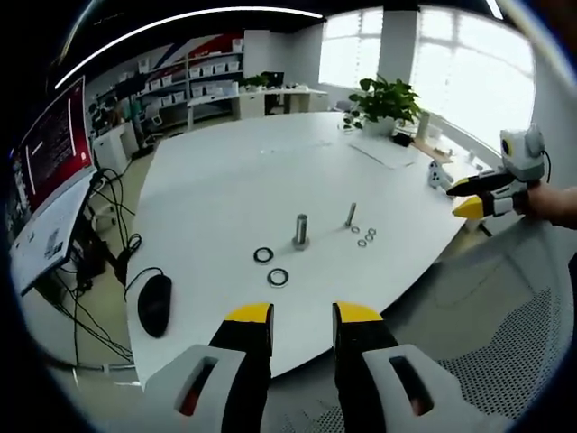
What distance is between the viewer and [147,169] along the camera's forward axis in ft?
6.812

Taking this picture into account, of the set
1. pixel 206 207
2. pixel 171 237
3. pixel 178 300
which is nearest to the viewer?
pixel 178 300

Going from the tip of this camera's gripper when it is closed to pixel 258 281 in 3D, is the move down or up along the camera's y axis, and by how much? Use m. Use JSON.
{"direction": "down", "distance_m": 0.050}

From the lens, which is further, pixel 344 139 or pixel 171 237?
pixel 344 139

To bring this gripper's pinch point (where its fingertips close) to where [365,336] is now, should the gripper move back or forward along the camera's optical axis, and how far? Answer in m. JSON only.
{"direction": "back", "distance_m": 0.055}

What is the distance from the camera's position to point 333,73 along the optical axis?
9.615ft

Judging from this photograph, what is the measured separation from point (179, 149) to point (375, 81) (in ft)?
3.429

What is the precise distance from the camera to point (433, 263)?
333 mm

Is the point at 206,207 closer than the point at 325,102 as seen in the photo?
Yes

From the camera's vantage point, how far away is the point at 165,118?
324.0 cm

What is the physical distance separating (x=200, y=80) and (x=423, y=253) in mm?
5082

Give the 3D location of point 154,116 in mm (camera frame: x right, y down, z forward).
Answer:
(-3053, -2164, 2700)

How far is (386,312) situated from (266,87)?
11.871 ft

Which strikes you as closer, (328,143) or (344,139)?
(328,143)

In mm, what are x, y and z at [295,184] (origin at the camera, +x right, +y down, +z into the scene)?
(-12, -93, 500)

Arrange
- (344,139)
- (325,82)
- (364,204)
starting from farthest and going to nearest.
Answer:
(325,82) → (344,139) → (364,204)

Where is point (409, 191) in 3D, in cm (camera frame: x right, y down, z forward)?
(34.4, -8.8, 52.3)

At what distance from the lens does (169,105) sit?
10.245 ft

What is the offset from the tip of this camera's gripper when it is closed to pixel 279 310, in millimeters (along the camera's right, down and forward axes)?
(-27, 85, 136)

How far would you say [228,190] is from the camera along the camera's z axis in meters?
0.468

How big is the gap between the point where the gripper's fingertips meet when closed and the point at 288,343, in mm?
157

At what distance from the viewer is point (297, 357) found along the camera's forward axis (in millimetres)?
209

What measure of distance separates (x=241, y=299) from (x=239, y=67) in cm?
504.0

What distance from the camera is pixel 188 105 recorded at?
2.014 meters

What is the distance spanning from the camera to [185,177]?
1.704ft

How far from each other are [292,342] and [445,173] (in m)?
0.756

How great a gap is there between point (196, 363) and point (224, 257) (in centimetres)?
29.2
